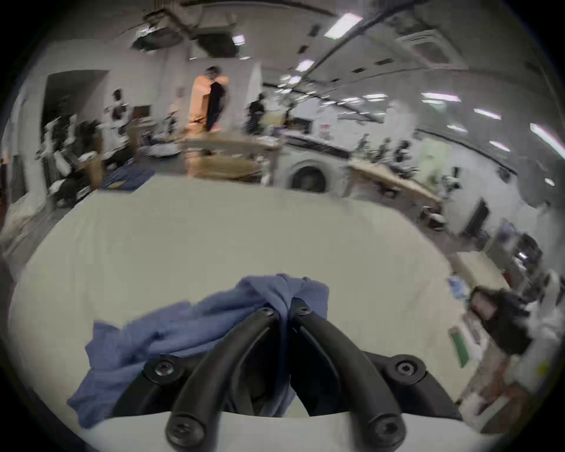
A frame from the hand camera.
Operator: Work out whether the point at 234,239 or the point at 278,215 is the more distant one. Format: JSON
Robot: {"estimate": "point at 278,215"}
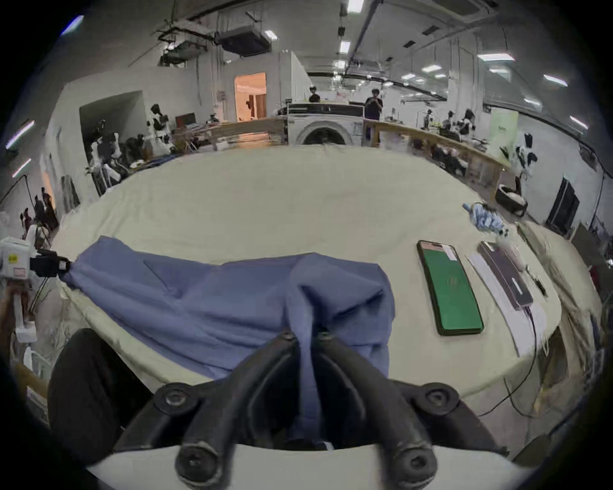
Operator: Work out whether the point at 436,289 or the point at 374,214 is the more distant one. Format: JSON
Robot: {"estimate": "point at 374,214"}
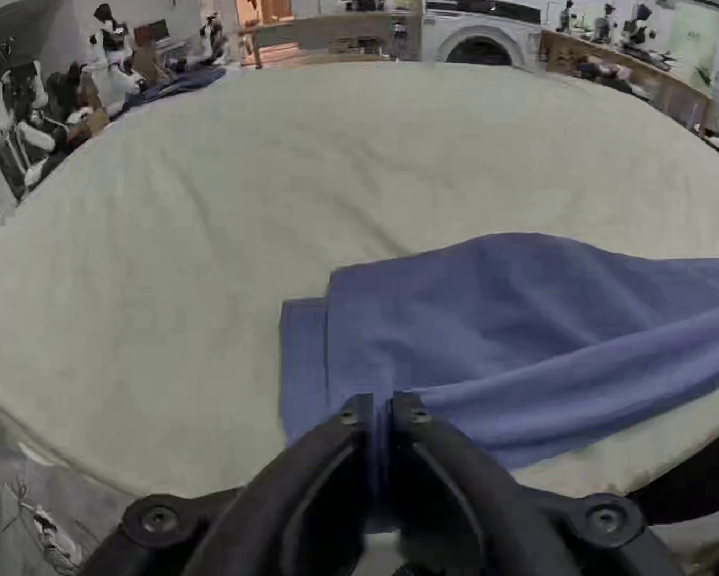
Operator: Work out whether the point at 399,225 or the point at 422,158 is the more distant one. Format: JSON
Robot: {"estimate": "point at 422,158"}
